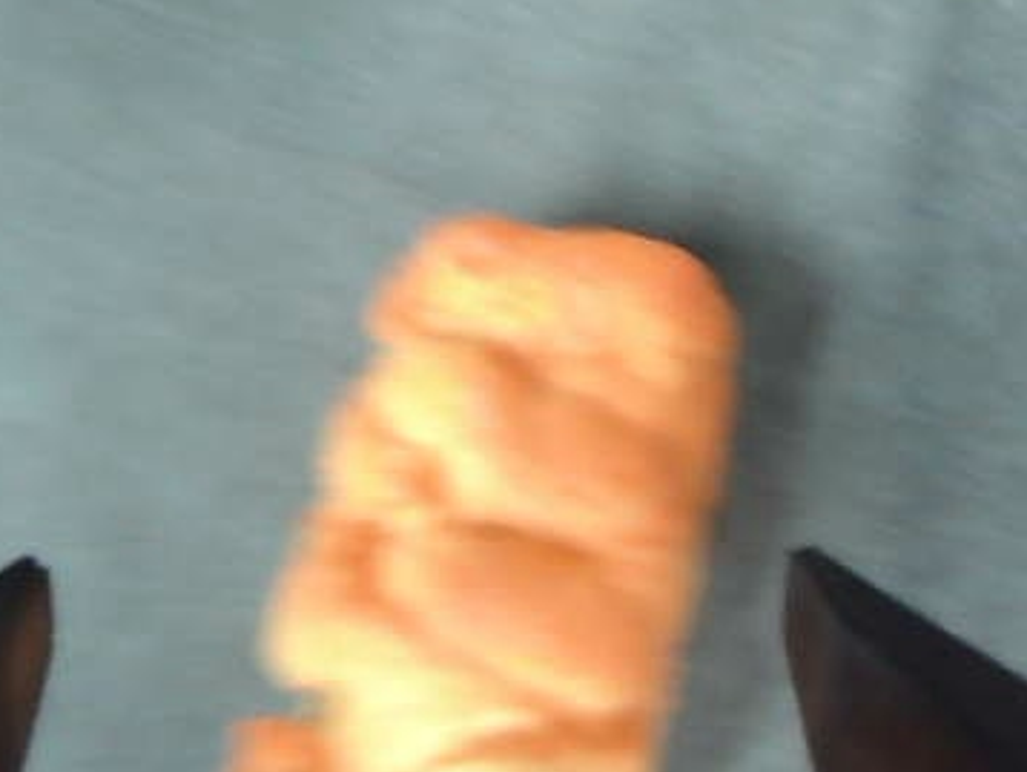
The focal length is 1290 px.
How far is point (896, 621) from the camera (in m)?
0.105
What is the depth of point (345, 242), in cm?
23.8
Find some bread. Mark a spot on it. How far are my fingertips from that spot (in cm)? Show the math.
Where the fingertips would meet: pixel (426, 596), depth ≈ 12.3 cm
Bread: pixel (494, 589), depth ≈ 17.0 cm
Ahead = object depth - fingertip depth = 17.0 - 12.3 = 4.7 cm
Right of the fingertips ≈ 0.9 cm
Down from the fingertips ≈ 1.0 cm
Straight-line distance = √(ahead² + right² + down²) = √(4.7² + 0.9² + 1.0²) = 4.9 cm
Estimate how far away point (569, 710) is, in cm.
16.5
